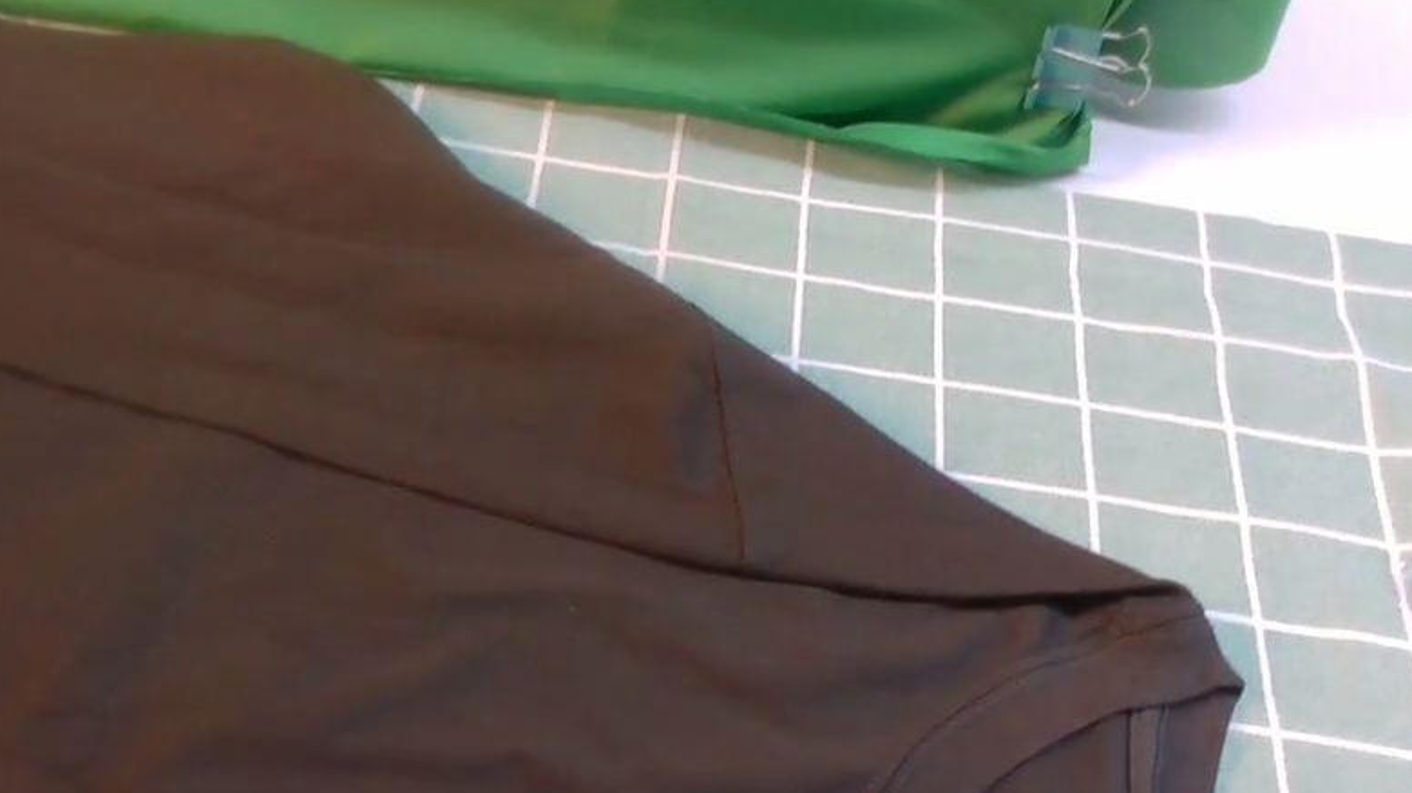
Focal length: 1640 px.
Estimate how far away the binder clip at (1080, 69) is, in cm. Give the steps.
Real size ≈ 4.2 cm
Opposite edges: (1034, 67), (1149, 72)
Size in the image = √((1149 − 1034)² + (72 − 67)²) = 115 px
Depth = focal length × real size / size in the image = 1640 × 4.2 / 115 = 59.9 cm
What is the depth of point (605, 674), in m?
0.47
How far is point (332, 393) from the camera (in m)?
0.51
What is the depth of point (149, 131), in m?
0.57
